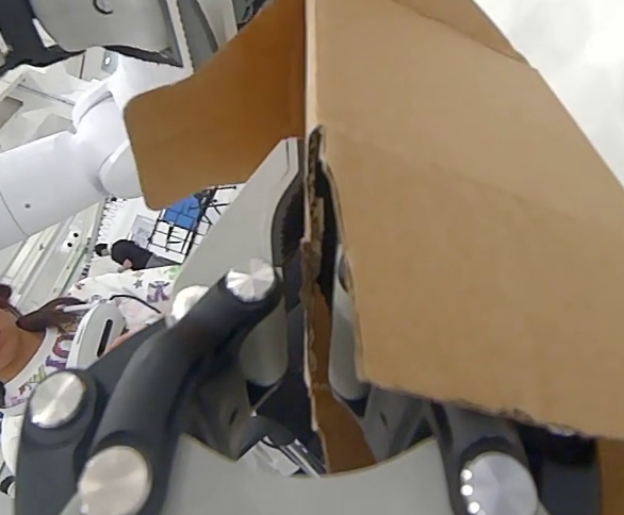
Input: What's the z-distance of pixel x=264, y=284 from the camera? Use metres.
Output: 0.09 metres
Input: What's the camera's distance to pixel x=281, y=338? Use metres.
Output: 0.09 metres
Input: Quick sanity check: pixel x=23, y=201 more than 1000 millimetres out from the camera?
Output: nope
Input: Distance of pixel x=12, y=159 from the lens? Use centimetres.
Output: 50 centimetres
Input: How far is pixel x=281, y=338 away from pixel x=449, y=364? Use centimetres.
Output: 3 centimetres
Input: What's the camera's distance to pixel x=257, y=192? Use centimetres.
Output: 10 centimetres
